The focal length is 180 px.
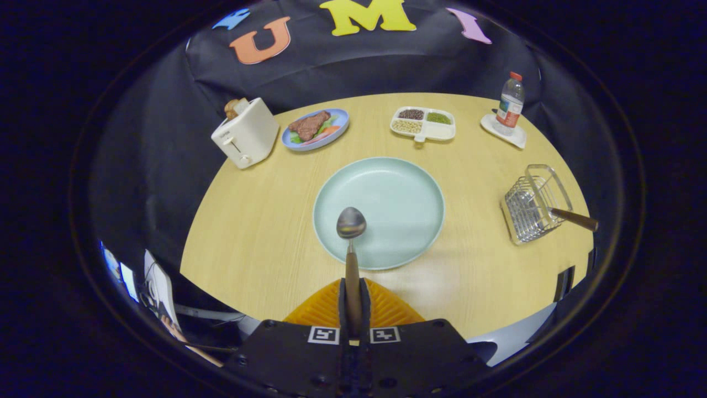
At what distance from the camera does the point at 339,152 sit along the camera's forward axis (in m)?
0.393

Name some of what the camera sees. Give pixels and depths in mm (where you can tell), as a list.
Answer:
- brown-handled utensil (574, 219)
- water bottle (511, 102)
- white toaster (246, 138): 348 mm
- wire cutlery holder (533, 204)
- spoon (351, 232): 204 mm
- pale green plate (397, 193): 288 mm

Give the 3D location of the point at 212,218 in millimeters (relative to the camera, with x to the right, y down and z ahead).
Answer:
(-415, 48, 374)

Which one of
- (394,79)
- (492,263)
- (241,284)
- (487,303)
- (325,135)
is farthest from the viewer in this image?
(394,79)

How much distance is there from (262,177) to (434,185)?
399mm

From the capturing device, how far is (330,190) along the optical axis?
306 millimetres

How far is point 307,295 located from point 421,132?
42.8 centimetres

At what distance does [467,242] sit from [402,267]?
4.09 inches

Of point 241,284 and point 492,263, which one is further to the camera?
point 241,284

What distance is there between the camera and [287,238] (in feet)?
0.945

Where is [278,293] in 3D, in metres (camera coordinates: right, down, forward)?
(-0.128, 0.165, 0.229)

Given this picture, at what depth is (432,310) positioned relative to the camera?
6.92 inches

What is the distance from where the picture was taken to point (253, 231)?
12.33 inches

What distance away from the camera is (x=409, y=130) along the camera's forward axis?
37.7 cm

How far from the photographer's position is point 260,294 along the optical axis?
23.2 cm

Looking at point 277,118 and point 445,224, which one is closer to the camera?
point 445,224

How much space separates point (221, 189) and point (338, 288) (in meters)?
0.547

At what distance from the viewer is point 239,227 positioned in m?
0.329
